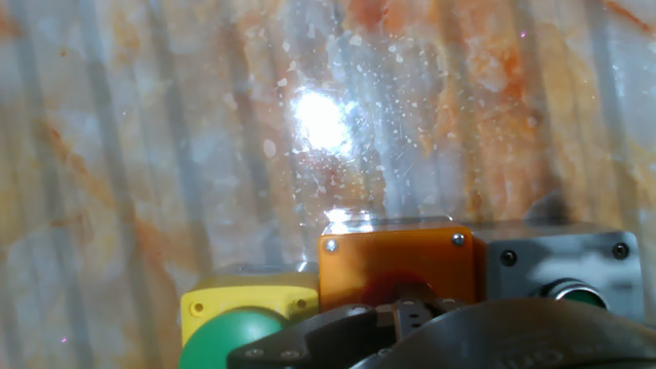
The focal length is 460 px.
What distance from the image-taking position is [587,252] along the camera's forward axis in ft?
0.726

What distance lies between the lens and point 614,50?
0.955 feet

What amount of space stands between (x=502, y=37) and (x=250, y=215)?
0.196m

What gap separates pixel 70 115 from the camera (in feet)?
0.995

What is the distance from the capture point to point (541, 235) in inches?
9.08

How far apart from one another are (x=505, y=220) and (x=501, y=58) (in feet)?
0.336

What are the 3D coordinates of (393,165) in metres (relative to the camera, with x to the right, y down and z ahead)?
(0.038, -0.014, 0.297)

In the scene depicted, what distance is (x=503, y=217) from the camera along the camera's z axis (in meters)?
0.296

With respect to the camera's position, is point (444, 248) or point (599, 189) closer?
point (444, 248)

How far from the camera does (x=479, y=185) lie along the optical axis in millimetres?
295

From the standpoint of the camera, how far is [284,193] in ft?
0.983

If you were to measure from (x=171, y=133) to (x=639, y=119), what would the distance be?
297 millimetres

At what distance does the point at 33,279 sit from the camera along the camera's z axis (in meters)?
0.306

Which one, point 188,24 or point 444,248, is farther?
point 188,24

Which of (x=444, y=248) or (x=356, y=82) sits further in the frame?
(x=356, y=82)

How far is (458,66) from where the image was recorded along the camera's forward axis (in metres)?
0.294

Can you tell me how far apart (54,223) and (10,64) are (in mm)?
109

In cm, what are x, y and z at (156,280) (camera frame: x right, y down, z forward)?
(-11.6, 6.1, 30.4)

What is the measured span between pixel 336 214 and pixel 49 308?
0.199 m

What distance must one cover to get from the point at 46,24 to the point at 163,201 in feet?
0.454

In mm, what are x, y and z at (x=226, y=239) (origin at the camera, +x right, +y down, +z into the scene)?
(-71, 34, 301)
